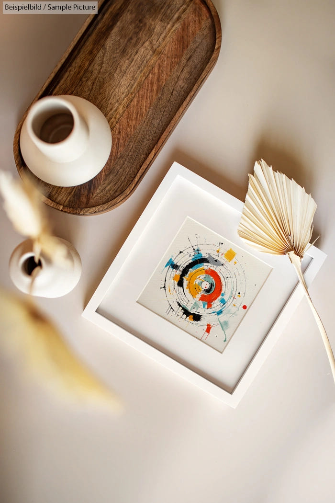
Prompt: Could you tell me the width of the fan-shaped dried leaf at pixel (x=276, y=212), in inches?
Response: about 4.5 inches

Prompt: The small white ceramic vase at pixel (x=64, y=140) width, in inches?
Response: about 4.6 inches

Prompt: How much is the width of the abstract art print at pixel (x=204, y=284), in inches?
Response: about 5.7 inches

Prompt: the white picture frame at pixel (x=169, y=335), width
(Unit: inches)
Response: about 11.6 inches

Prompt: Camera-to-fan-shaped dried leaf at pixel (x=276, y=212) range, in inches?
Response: about 29.9 inches

